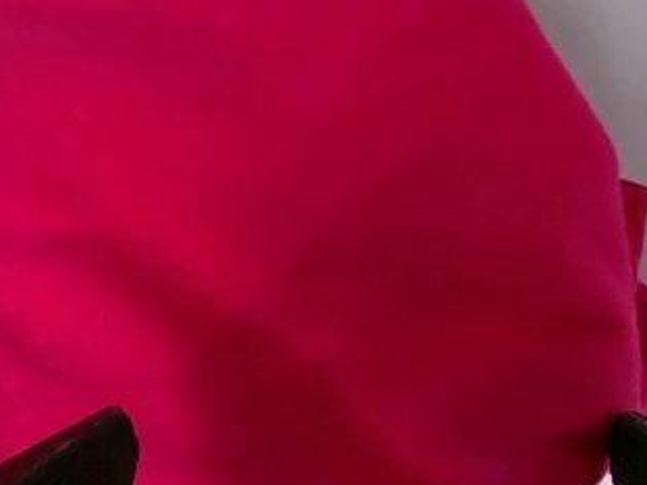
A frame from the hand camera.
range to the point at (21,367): 7.5 inches
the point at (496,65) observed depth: 6.0 inches
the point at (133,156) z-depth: 6.9 inches
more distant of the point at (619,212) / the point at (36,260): the point at (36,260)
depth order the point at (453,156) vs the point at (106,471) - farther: the point at (453,156)
